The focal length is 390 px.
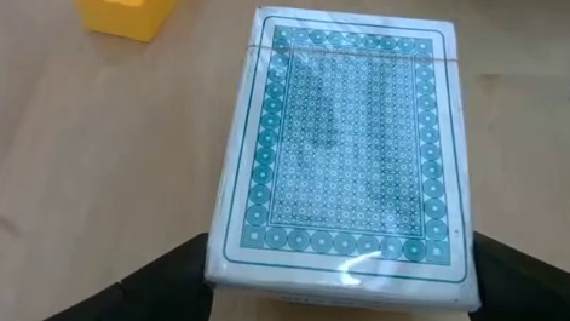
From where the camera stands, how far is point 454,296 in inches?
3.43

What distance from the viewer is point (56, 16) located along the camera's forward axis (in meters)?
0.188

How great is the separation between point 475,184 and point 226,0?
14.3 centimetres

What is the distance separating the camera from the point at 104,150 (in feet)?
0.487

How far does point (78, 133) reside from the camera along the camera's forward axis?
0.500ft

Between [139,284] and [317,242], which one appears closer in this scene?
[139,284]

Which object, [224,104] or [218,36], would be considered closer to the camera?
[224,104]

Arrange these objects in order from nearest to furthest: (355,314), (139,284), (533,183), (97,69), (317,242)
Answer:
(139,284), (317,242), (355,314), (533,183), (97,69)

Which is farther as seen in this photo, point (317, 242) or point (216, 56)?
point (216, 56)

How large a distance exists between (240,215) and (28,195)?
0.088 meters

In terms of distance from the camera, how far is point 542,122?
0.160m

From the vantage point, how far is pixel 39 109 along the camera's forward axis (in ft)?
0.519

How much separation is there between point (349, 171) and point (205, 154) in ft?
0.214

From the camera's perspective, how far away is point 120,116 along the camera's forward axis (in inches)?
6.19

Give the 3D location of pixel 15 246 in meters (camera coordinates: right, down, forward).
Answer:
(-0.087, 0.028, 0.128)

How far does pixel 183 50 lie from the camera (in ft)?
0.584

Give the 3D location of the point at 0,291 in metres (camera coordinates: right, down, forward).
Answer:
(-0.087, 0.040, 0.120)

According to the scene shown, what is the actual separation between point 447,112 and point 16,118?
0.157 metres

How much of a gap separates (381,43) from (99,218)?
10.9cm

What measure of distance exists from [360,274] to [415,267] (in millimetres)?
13

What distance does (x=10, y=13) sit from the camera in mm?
188

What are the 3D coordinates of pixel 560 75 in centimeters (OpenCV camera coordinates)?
(12.5, -3.8, 17.5)

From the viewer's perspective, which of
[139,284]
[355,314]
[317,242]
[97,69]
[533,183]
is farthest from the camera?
[97,69]
